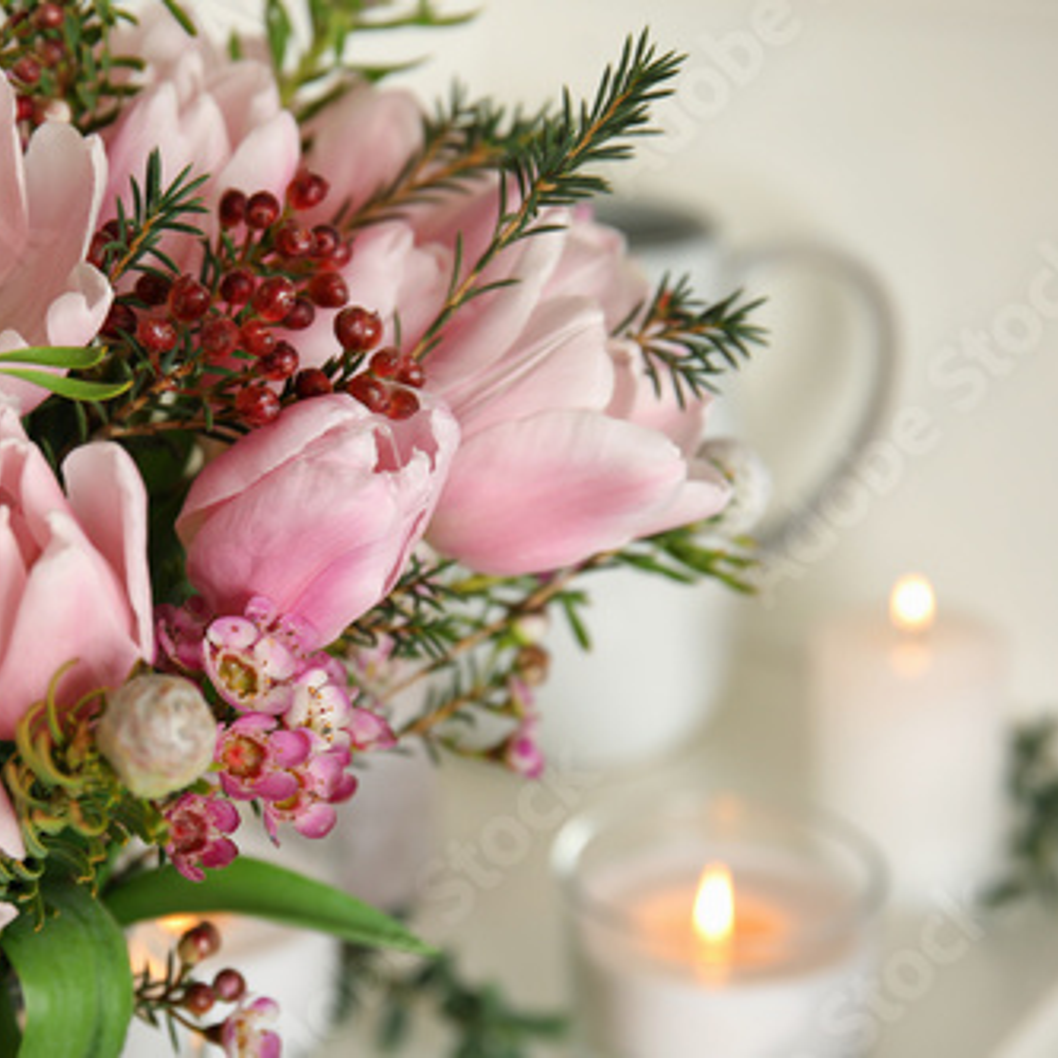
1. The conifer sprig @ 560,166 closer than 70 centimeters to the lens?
yes
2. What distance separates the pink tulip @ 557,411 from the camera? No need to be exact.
40 centimeters
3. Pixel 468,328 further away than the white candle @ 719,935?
no
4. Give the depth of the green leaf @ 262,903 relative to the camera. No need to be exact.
45 centimeters
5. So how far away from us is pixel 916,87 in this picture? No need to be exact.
80 centimeters
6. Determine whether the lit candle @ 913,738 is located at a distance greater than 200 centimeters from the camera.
no
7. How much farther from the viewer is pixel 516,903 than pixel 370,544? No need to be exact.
37 centimeters
